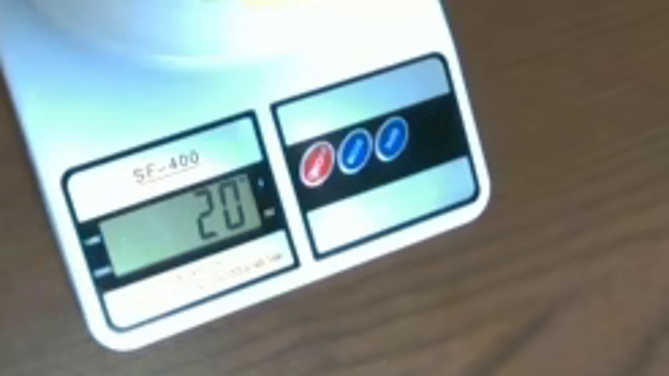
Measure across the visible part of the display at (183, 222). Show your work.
True span ≈ 5.0 cm
Edges: (110, 248), (254, 198)
Span in pixels = √((254 - 110)² + (248 - 198)²) = 152 px
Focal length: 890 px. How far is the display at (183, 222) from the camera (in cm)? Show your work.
Depth = focal length × true span / span in pixels = 890 × 5.0 / 152 = 29.3 cm
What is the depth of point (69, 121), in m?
0.28
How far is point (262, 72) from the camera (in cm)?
29.5
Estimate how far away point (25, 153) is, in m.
0.30
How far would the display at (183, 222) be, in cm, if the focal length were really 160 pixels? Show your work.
Depth = focal length × true span / span in pixels = 160 × 5.0 / 152 = 5.3 cm
